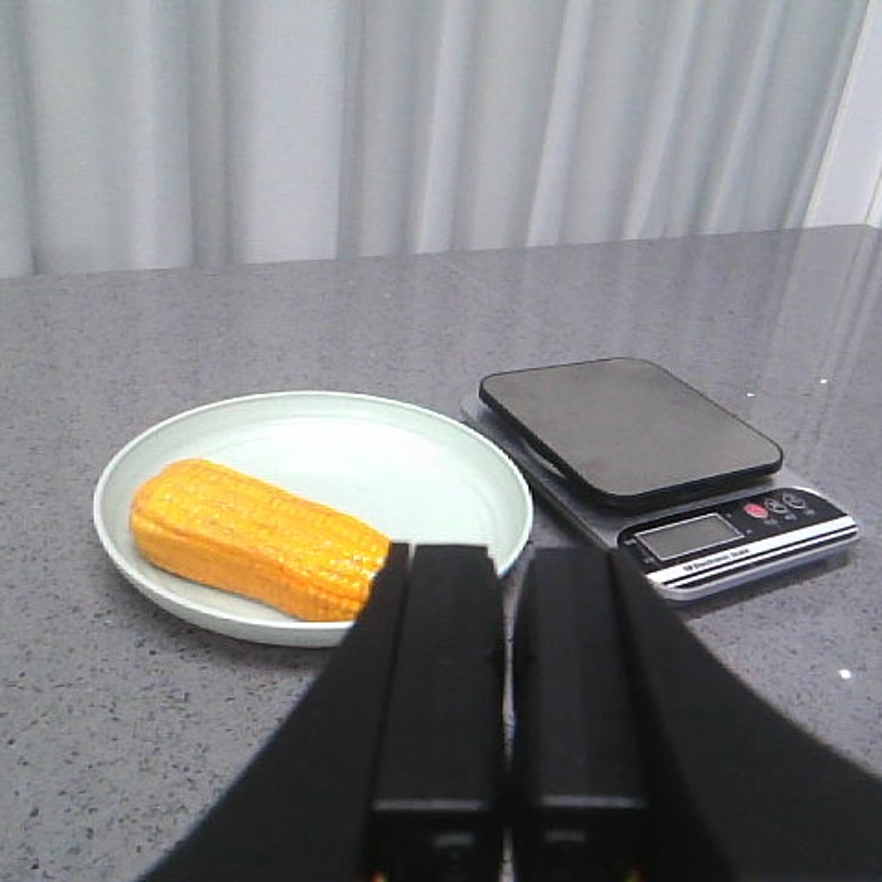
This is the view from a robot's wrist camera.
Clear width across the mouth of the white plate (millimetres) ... 191
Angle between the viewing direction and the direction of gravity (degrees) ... 61
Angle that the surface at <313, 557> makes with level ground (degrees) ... 29
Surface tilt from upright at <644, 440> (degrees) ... 87
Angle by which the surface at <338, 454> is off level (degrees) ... 12
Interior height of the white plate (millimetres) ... 25
